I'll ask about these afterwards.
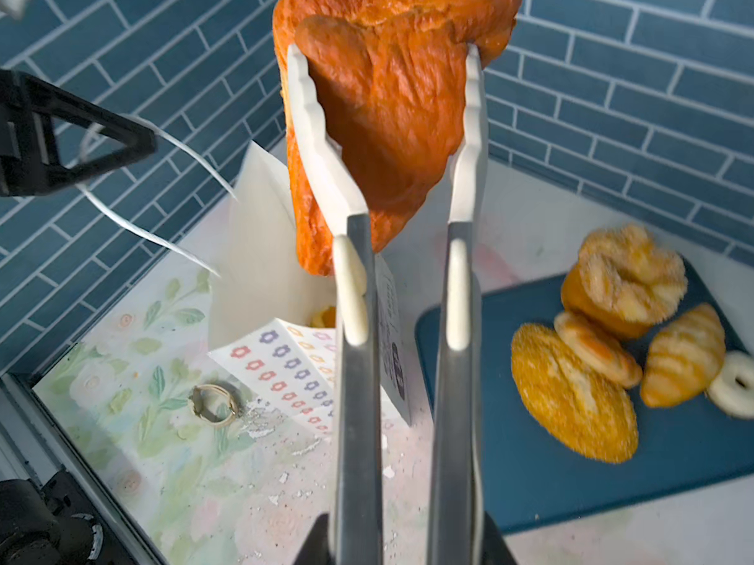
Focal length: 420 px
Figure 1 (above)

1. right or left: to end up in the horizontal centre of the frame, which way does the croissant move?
Left.
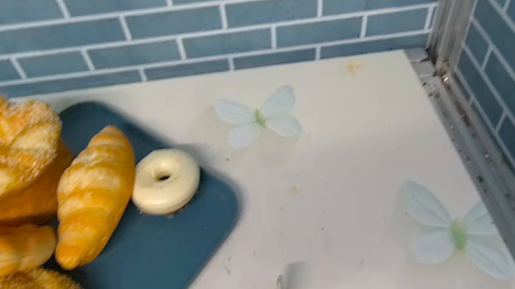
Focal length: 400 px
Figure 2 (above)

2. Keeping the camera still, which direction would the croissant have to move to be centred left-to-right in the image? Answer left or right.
Right.
